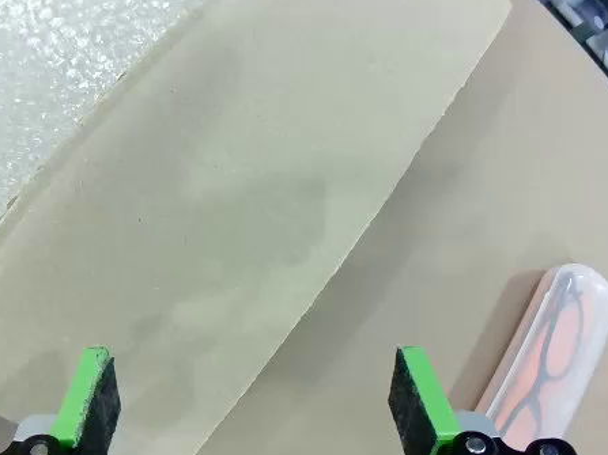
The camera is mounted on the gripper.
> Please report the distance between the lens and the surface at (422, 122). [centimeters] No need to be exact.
24
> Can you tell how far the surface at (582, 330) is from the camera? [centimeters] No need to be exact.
29
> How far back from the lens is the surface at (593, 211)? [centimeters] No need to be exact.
32
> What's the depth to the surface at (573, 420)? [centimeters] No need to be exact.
29
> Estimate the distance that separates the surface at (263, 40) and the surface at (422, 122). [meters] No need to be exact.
0.11
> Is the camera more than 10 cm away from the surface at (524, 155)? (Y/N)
Y
